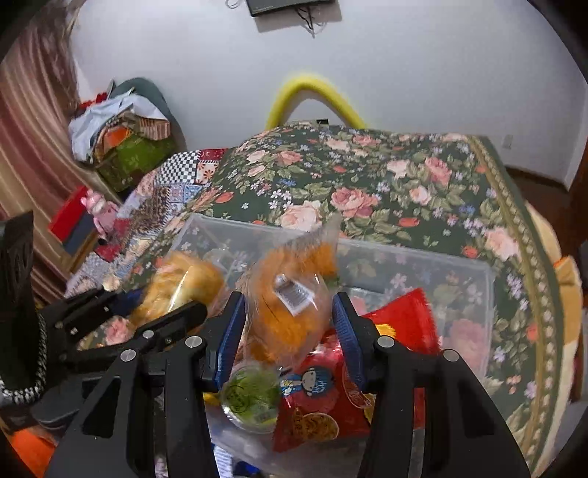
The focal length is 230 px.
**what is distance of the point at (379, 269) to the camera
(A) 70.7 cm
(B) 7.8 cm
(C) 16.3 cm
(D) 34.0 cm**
(C) 16.3 cm

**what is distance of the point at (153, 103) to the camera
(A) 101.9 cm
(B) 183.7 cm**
(A) 101.9 cm

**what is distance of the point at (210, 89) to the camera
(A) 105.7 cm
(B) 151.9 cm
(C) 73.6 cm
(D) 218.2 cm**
(A) 105.7 cm

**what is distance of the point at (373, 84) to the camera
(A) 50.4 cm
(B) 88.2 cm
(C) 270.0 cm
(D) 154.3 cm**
(B) 88.2 cm

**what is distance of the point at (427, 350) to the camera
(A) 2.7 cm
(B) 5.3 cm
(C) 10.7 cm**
(C) 10.7 cm

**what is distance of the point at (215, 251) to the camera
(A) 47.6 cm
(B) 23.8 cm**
(B) 23.8 cm

